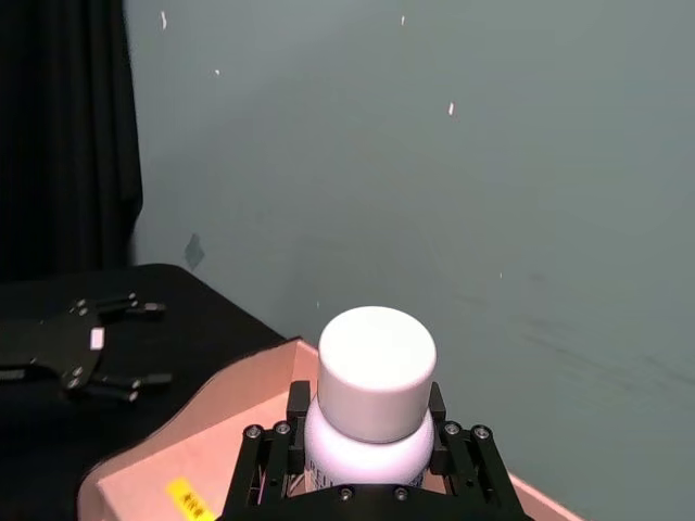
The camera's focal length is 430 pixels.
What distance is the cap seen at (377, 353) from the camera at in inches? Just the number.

5

